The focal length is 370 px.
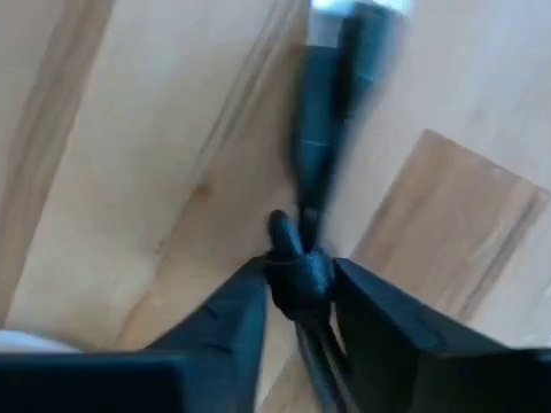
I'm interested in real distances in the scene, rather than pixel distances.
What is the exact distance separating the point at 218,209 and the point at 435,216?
0.056 metres

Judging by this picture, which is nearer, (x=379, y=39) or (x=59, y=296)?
(x=379, y=39)

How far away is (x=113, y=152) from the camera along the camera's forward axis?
94 mm

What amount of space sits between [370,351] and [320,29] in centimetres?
7.1

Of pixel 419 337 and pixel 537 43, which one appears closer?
pixel 419 337

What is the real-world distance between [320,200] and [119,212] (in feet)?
0.175

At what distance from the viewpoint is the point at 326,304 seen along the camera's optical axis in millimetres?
86

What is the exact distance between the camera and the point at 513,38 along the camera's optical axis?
3.31 inches

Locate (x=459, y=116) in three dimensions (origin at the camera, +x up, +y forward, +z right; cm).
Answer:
(2.2, 8.9, 4.4)

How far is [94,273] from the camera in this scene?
104mm

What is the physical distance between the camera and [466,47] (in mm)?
85

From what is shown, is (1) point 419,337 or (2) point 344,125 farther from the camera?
(2) point 344,125

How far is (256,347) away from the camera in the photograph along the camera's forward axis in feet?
0.265

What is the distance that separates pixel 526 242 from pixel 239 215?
75mm

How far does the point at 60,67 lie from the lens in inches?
3.49

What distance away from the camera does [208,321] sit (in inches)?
2.62

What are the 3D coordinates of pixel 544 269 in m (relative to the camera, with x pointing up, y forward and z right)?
(-0.017, 0.099, 0.071)
